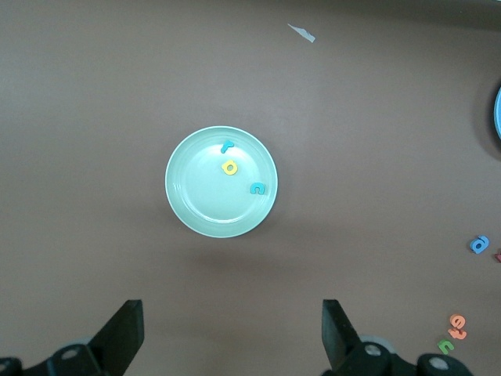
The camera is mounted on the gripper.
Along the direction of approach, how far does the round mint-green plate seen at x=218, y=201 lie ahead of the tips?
39.8 cm

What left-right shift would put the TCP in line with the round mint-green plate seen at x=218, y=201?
left: 5.5 cm

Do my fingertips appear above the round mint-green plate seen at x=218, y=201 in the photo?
no

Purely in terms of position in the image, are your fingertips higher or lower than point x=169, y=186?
lower

